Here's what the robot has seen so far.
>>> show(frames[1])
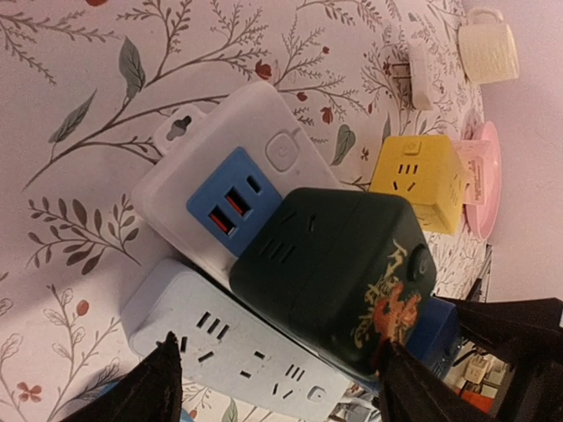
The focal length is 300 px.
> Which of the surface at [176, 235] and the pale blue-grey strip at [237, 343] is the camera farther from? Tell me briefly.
It would be the pale blue-grey strip at [237, 343].
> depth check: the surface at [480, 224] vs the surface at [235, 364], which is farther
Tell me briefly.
It would be the surface at [480, 224].
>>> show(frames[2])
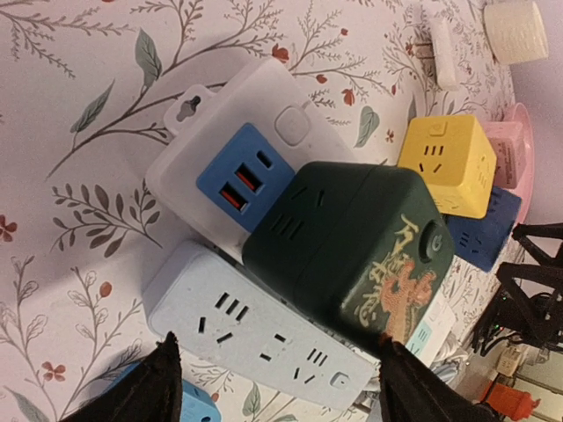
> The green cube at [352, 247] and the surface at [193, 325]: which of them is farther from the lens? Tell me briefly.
Looks like the surface at [193, 325].
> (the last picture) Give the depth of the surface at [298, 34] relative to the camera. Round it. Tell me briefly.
Looks like 16cm.
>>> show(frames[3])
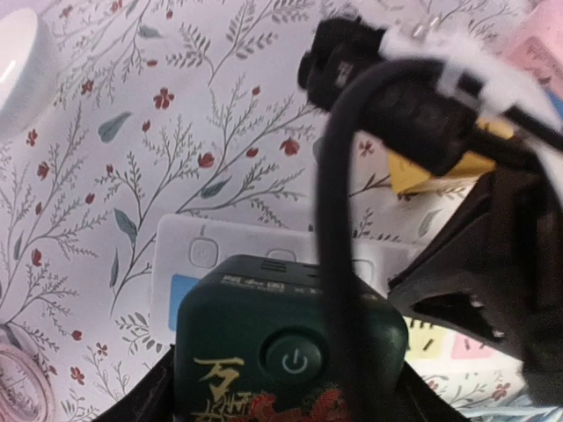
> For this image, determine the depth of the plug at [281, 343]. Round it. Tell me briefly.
The plug at [281, 343] sits about 6cm away.
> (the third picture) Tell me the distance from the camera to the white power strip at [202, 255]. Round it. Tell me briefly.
16cm or so.
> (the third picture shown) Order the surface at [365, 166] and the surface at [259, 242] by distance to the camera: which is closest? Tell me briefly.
Looks like the surface at [259, 242].
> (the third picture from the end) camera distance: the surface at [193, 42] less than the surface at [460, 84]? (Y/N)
Y.
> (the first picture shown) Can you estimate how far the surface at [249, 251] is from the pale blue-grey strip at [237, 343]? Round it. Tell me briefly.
I'd say 5cm.
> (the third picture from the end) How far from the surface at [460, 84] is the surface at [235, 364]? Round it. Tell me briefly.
The distance is about 45cm.
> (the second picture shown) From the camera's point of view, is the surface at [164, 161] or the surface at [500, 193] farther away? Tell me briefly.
The surface at [500, 193] is the more distant one.
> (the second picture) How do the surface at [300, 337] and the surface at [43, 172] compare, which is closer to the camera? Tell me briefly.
The surface at [43, 172] is nearer the lens.
